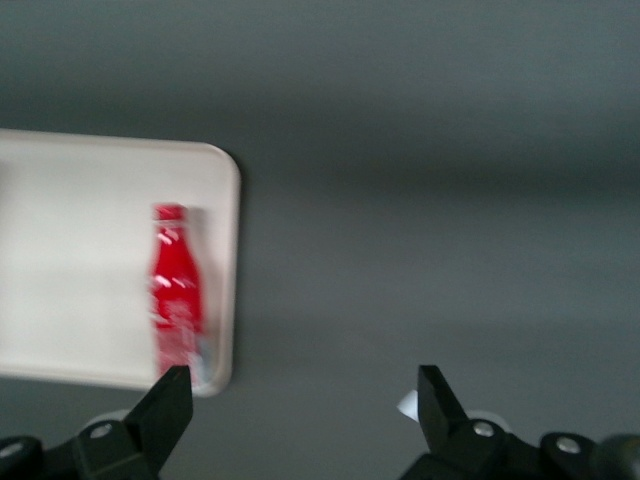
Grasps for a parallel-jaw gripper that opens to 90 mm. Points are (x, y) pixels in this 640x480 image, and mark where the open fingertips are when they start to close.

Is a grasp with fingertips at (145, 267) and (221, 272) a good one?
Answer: Yes

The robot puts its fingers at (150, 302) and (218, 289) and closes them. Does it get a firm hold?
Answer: Yes

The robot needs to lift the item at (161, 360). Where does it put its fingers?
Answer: [[145, 294], [223, 308]]

